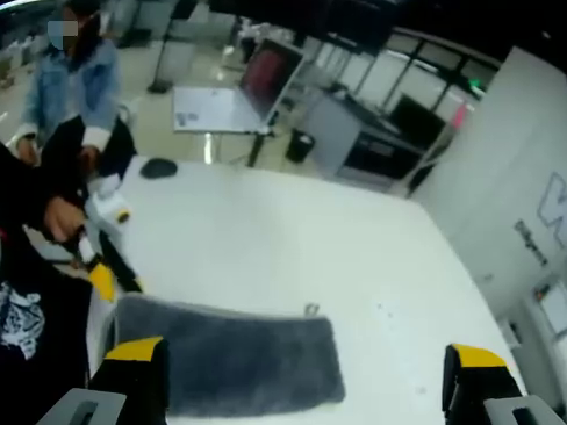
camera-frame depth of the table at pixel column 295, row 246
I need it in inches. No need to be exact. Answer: ~22 in.
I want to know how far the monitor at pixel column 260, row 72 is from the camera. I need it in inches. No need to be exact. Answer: ~27 in.
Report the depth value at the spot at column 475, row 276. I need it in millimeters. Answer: ~1936 mm.
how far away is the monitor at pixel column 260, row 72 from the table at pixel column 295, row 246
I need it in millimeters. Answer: ~550 mm.
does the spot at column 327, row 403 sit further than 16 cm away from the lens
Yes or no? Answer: Yes.
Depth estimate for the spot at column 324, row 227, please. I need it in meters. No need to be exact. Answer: ~0.65 m.
